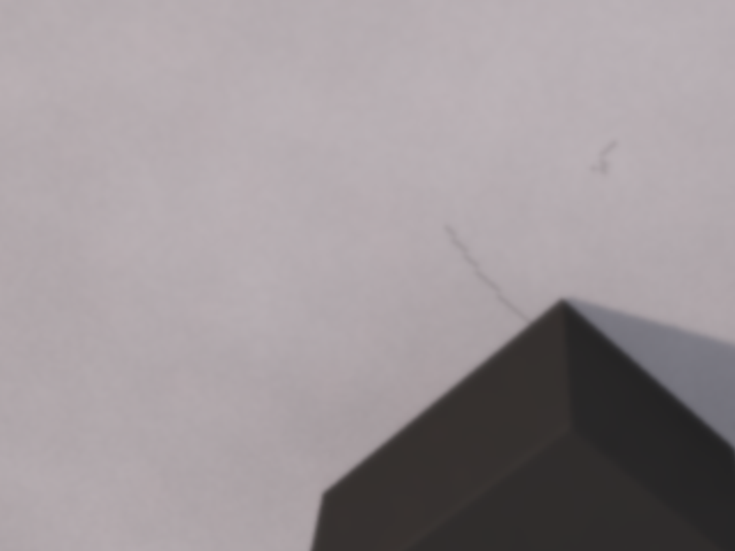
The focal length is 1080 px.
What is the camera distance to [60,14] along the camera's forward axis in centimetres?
10.3

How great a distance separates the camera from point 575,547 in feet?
0.34

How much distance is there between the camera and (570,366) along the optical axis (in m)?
0.10

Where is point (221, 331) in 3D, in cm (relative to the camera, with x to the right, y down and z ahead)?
(-1.6, 0.6, 12.0)

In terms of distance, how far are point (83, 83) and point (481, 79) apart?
0.122 ft

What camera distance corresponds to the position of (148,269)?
0.382 ft

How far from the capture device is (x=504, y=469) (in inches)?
3.87

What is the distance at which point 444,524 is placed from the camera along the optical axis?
0.10 metres

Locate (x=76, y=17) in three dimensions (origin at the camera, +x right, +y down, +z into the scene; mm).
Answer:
(-26, -23, 103)

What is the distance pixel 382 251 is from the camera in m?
0.11

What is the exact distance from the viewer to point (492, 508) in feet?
0.33
